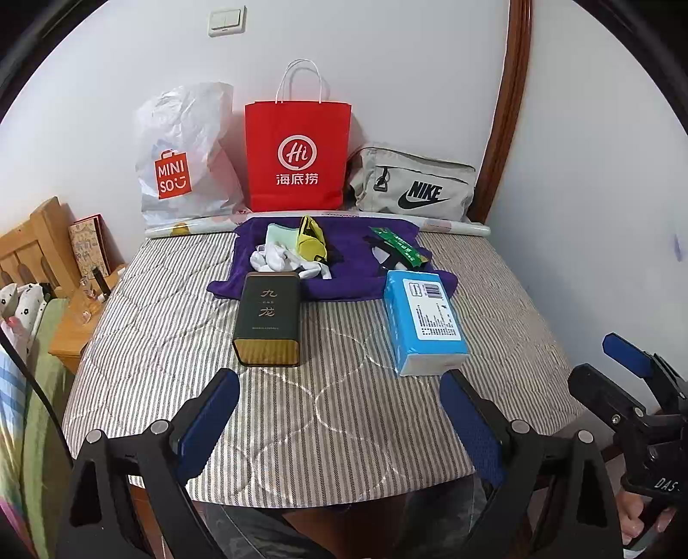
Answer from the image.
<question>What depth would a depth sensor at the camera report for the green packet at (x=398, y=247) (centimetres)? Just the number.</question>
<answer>47.3</answer>
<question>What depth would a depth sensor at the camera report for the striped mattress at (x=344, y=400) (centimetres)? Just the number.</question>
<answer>31.3</answer>
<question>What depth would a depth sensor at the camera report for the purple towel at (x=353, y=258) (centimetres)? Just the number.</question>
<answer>50.9</answer>
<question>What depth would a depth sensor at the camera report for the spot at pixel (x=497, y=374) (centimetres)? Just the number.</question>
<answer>35.5</answer>
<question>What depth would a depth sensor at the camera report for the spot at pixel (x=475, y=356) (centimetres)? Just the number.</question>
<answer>37.6</answer>
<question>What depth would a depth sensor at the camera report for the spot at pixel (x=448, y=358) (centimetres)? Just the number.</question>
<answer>31.3</answer>
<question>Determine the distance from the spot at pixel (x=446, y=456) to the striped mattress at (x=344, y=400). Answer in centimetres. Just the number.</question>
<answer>15.1</answer>
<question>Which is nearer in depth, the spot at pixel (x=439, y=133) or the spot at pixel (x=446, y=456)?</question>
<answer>spot at pixel (x=446, y=456)</answer>
